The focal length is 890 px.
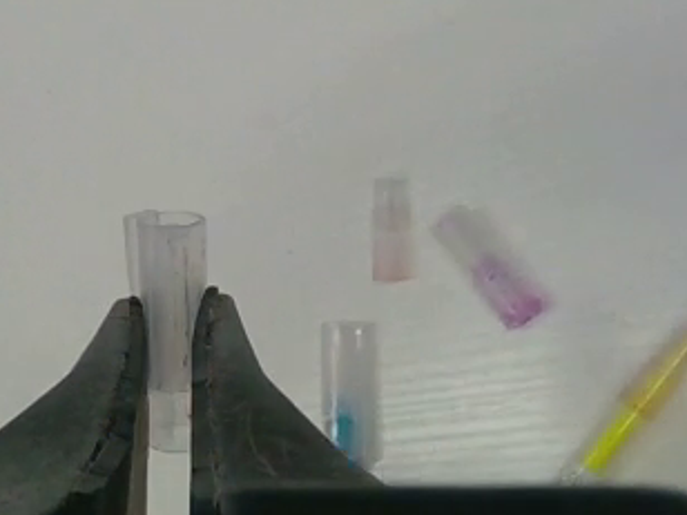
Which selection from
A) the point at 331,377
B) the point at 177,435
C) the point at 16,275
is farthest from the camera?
the point at 16,275

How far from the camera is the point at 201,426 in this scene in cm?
9.2

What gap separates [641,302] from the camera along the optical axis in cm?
25.1

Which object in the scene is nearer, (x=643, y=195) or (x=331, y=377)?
(x=643, y=195)

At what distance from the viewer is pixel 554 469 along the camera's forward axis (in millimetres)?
255

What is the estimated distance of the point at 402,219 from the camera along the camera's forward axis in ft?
0.94

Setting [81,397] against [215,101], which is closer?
[81,397]

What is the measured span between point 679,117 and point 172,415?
181 millimetres

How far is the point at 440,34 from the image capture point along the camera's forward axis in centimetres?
29.1

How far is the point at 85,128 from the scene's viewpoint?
36.1cm

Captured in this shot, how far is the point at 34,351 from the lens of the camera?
1.166ft

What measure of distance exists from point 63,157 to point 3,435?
297 mm

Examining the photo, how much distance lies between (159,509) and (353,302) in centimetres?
18.0

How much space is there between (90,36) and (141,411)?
30.9cm

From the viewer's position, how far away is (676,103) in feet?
0.83

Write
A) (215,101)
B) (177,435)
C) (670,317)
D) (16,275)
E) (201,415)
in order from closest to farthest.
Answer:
1. (201,415)
2. (177,435)
3. (670,317)
4. (215,101)
5. (16,275)

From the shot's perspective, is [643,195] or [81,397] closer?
[81,397]

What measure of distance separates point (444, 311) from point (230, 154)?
10.1 cm

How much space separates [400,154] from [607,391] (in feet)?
0.31

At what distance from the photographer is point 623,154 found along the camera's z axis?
25.9cm

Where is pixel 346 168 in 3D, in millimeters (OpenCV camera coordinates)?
(0, -30, 300)

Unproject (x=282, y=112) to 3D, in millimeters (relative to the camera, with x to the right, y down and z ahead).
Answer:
(-22, -52, 315)

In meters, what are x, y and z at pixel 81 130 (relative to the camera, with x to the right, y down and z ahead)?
(-0.111, -0.054, 0.363)
